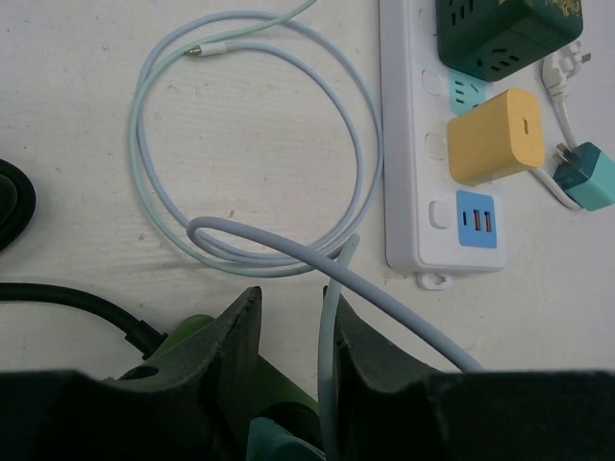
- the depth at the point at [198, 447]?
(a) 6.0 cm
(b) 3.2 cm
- (a) 6.0 cm
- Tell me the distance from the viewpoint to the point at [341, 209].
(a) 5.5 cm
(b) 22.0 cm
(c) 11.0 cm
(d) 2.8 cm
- (b) 22.0 cm
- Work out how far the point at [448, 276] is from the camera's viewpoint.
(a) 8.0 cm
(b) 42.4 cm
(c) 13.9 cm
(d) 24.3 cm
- (d) 24.3 cm
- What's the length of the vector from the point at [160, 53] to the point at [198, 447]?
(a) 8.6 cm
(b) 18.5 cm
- (b) 18.5 cm
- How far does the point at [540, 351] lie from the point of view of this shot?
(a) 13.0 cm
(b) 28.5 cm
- (b) 28.5 cm
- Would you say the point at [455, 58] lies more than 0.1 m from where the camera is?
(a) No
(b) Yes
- (b) Yes
